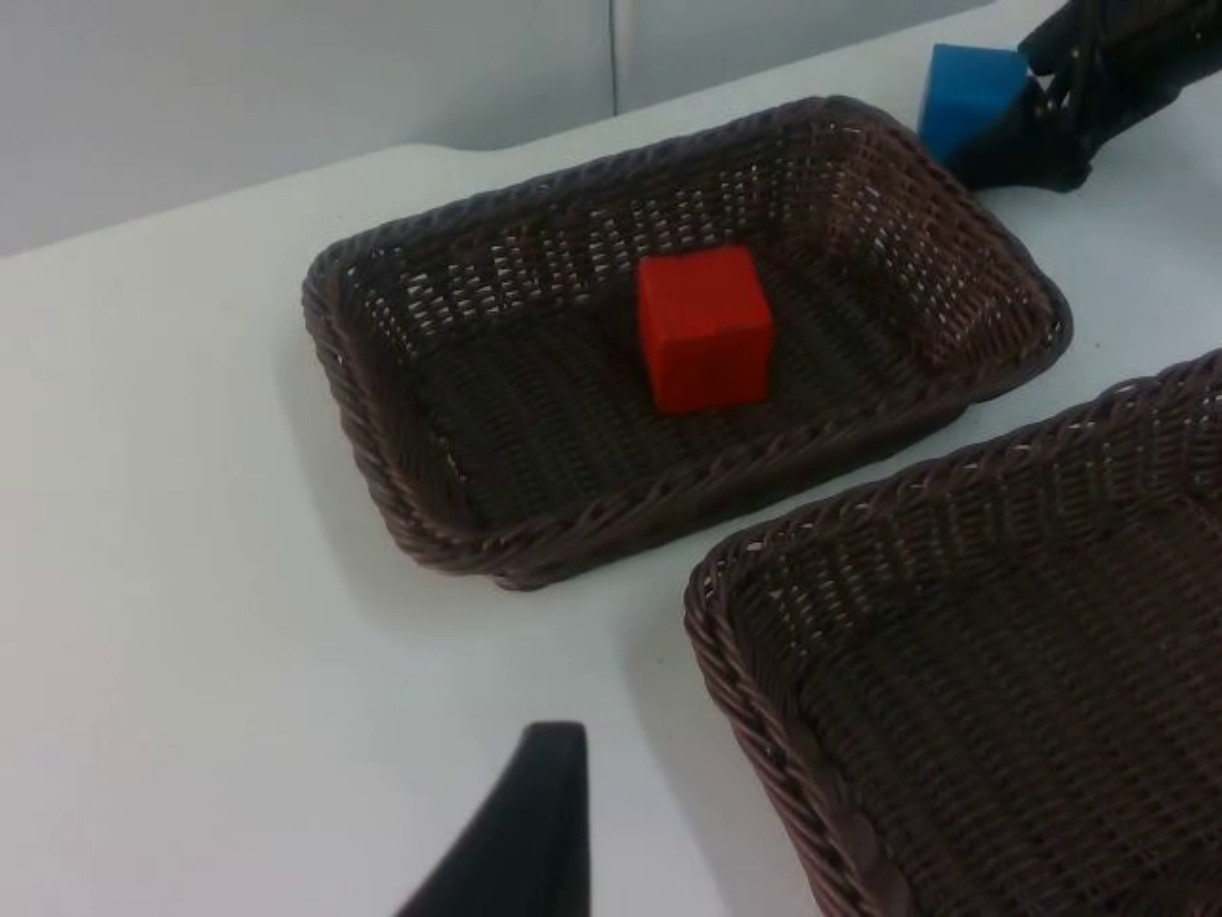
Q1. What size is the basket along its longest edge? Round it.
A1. 0.29 m.

